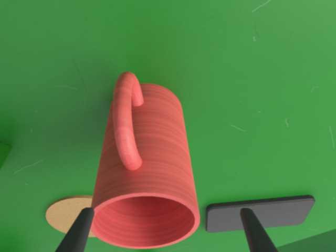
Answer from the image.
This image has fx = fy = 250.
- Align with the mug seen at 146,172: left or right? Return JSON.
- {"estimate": "left"}
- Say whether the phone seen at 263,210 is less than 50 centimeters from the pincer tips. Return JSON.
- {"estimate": true}
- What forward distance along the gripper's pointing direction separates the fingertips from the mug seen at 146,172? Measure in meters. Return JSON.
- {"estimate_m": 0.017}
